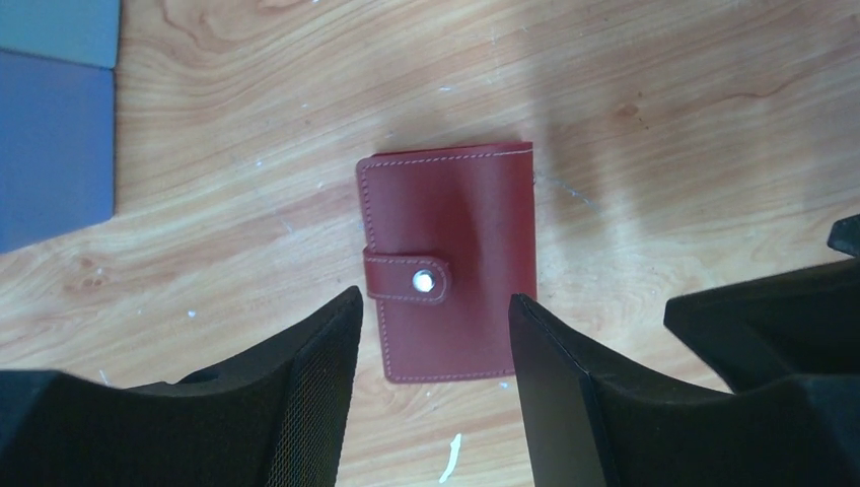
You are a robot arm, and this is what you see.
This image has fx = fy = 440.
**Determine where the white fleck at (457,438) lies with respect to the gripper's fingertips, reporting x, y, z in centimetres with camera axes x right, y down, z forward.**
(1.2, 8.7, 9.2)

